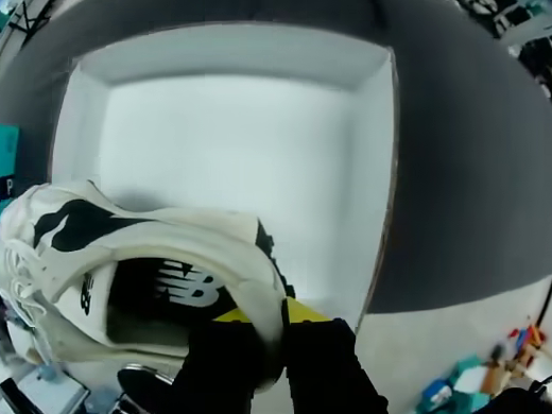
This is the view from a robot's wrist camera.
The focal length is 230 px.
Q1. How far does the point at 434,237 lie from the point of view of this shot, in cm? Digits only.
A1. 28.0

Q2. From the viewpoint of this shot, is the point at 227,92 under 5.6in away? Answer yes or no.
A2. no

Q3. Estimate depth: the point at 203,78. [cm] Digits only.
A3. 25.4

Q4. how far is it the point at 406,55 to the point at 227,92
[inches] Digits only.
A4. 11.1

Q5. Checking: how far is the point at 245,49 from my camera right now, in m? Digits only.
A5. 0.196

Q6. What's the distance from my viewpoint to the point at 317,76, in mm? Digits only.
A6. 248

